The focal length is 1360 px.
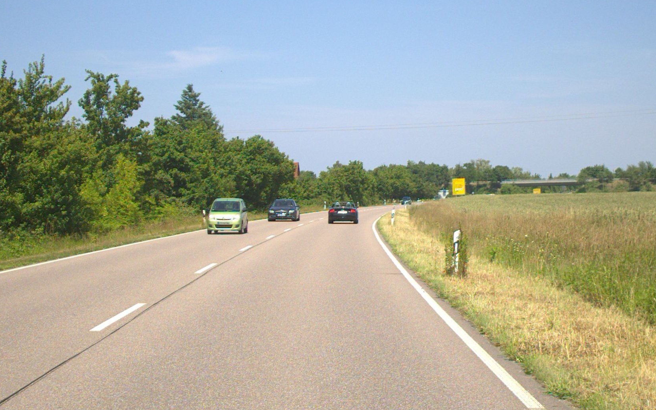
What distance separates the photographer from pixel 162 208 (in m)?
73.5

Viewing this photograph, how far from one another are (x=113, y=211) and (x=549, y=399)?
52.6 metres

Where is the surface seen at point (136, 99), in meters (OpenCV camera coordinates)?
(-10.30, -5.61, 73.00)

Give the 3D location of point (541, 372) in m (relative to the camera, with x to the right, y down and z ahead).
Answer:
(1.83, 1.42, 11.66)

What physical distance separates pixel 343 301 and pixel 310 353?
6.40 metres

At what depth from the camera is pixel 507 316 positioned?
16574 millimetres

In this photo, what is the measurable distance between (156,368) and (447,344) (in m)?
3.52

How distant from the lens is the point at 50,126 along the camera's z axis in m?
53.4

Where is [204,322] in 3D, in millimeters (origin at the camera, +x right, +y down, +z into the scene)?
(-1495, 1420, 16529)

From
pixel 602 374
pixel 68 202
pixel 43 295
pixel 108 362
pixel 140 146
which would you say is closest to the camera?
pixel 602 374

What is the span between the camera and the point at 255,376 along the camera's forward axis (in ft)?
38.2

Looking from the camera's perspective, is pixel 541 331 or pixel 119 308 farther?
pixel 119 308

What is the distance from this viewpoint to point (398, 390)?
1092cm

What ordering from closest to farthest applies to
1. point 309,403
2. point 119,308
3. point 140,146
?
point 309,403 → point 119,308 → point 140,146

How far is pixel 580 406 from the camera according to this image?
998cm

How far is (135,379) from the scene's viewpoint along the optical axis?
1143 centimetres

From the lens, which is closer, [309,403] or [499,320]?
[309,403]

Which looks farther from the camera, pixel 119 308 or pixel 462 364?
pixel 119 308

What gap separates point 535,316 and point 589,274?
501cm

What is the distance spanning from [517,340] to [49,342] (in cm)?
487

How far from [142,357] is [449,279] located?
1156 cm

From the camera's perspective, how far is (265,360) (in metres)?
12.7

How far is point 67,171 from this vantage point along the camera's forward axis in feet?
170
